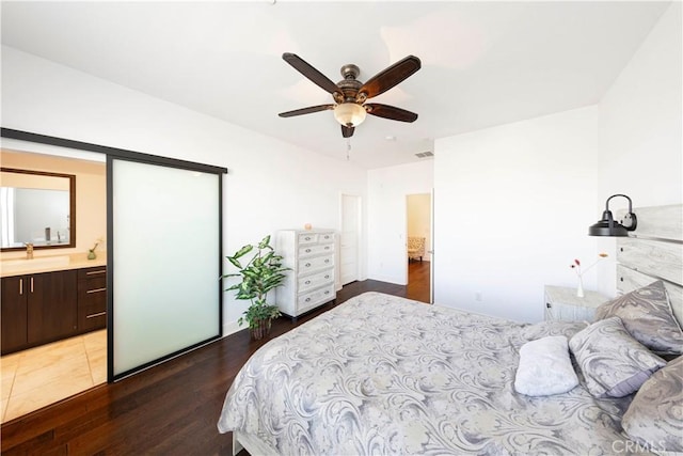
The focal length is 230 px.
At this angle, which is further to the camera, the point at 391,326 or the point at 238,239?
the point at 238,239

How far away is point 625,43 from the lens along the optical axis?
5.54 ft

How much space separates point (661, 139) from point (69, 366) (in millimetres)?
5230

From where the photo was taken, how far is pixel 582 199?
2.71m

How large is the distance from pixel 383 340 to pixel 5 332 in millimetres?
3824

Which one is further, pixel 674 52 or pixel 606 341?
pixel 674 52

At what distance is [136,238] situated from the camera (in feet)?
7.51

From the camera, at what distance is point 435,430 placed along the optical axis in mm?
920

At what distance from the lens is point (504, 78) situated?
6.88 feet

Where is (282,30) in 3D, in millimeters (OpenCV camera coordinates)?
(-400, -1333, 1562)

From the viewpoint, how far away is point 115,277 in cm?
217

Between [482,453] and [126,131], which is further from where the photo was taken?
[126,131]

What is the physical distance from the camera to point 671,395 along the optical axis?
781 millimetres

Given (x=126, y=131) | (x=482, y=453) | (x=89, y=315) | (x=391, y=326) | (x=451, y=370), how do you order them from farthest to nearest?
(x=89, y=315)
(x=126, y=131)
(x=391, y=326)
(x=451, y=370)
(x=482, y=453)

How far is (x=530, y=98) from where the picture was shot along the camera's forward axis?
2453 millimetres

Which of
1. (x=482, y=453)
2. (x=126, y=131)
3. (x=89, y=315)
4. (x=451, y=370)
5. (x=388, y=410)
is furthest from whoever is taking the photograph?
(x=89, y=315)

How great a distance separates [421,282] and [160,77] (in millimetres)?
5519

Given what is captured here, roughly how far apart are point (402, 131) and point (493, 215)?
5.67 ft

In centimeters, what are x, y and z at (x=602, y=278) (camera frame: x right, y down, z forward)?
(281, 54, 249)

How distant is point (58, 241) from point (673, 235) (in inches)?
233

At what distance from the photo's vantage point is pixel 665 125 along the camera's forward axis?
1.46 metres

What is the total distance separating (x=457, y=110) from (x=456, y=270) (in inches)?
88.1

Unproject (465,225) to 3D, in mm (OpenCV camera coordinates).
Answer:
(1857, -32, 3457)
